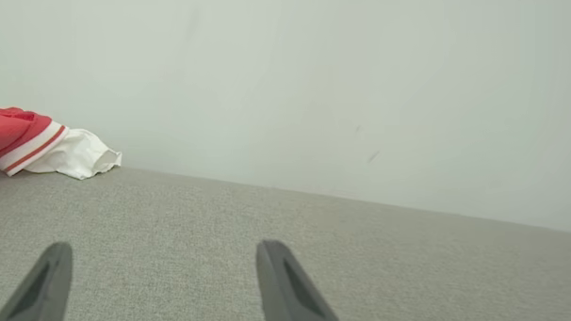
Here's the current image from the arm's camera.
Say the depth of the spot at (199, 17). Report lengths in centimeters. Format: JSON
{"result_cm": 58.4}
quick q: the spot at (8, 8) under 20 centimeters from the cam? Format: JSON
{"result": false}
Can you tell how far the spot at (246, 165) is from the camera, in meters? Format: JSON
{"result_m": 0.658}
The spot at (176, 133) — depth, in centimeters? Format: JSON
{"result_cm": 62.3}
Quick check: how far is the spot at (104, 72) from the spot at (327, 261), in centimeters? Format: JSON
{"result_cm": 39.1}
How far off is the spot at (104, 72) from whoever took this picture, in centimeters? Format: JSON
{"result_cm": 57.8}
